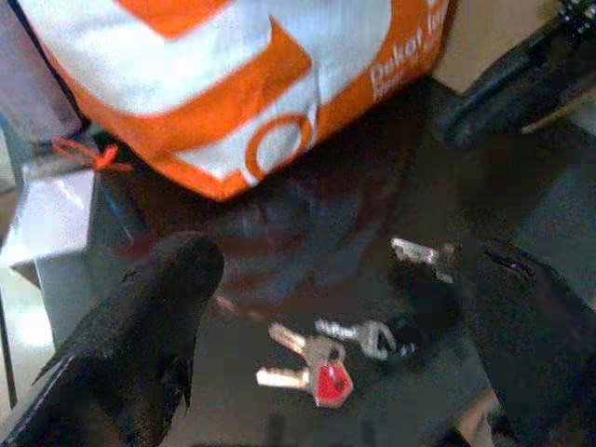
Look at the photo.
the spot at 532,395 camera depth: 7 cm.
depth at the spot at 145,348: 6 cm.
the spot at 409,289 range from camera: 24 cm.
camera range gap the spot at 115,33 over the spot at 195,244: 11 cm.
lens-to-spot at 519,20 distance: 29 cm.
